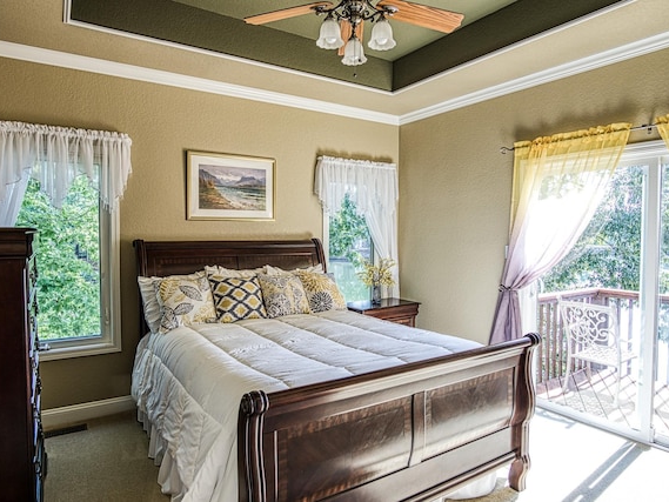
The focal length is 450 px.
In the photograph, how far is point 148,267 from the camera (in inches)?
139

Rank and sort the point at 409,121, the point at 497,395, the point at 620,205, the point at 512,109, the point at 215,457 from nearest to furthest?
1. the point at 215,457
2. the point at 497,395
3. the point at 620,205
4. the point at 512,109
5. the point at 409,121

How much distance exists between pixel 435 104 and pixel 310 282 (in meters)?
2.19

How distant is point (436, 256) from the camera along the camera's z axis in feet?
15.1

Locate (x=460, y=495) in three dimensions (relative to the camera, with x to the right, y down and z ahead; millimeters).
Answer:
(679, 1319, 2439)

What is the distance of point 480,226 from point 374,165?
1303 mm

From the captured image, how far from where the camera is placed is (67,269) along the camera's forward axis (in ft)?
11.3

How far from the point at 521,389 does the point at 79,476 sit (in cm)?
260

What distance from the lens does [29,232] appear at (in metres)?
1.89

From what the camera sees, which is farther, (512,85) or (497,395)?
(512,85)

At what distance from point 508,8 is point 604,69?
82 centimetres

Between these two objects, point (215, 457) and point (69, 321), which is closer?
point (215, 457)

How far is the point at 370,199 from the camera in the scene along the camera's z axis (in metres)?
4.77

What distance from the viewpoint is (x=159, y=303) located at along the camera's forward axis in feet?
10.6

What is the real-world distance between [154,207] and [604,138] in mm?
3419

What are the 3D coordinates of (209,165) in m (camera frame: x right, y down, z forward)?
(-1.07, -0.74, 3.92)

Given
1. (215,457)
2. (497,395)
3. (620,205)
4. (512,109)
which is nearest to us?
(215,457)

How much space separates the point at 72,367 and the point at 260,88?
2.73 meters

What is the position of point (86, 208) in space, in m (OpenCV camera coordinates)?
(-1.88, -0.32, 3.49)

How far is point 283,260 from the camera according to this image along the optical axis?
13.7 feet

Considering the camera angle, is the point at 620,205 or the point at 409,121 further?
the point at 409,121

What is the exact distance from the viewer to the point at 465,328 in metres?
4.31

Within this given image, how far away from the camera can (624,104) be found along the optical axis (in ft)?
10.2
